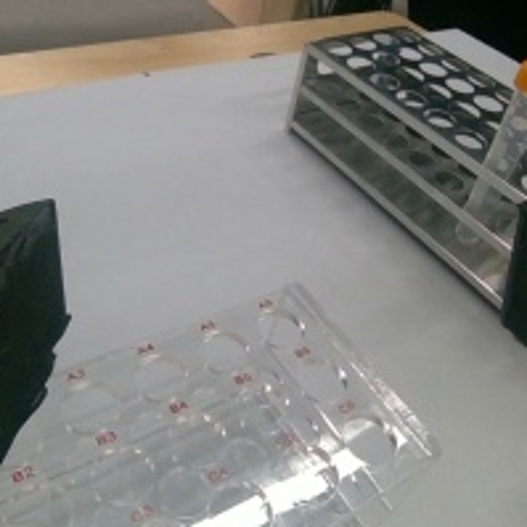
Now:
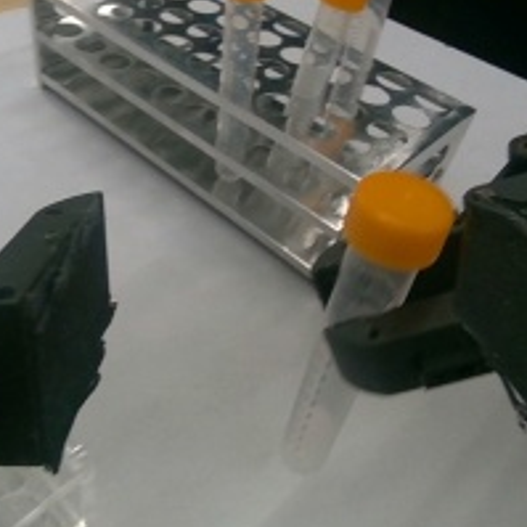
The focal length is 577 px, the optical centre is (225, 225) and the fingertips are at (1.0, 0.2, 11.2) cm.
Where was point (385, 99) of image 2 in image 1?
out of view
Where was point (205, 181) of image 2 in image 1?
[440, 238]
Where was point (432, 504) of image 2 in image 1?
out of view
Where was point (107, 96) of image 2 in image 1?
[361, 151]
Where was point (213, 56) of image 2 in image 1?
[475, 134]
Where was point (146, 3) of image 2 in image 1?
[409, 76]
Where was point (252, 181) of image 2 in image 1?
[499, 247]
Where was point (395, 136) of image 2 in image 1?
out of view
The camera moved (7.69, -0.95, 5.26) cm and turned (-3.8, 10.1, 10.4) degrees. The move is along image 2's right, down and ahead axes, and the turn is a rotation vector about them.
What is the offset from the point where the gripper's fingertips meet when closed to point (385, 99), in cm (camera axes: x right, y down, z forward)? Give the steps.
Match in image 1: out of view, so can't triangulate
Depth ≈ 28.1 cm
Right of the camera = (x − centre x) × depth ÷ focal length = (385 − 225) × 28.1 ÷ 577 = 7.8 cm
Down from the camera = (y − centre y) × depth ÷ focal length = (99 − 225) × 28.1 ÷ 577 = -6.1 cm
Offset = (right, down, depth) − fingertips = (7.8, -6.1, 28.1) − (1.0, 0.2, 11.2) = (6.8, -6.3, 16.9) cm
If I closed now, would that point be between the fingertips? no
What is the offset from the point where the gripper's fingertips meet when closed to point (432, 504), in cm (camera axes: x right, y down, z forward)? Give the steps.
Match in image 1: out of view, so can't triangulate
Depth ≈ 21.6 cm
Right of the camera ≈ 7.9 cm
Down from the camera ≈ 10.5 cm
Offset = (right, down, depth) − fingertips = (7.9, 10.5, 21.6) − (1.0, 0.2, 11.2) = (6.9, 10.3, 10.4) cm
If I closed now, would that point be between the fingertips? no
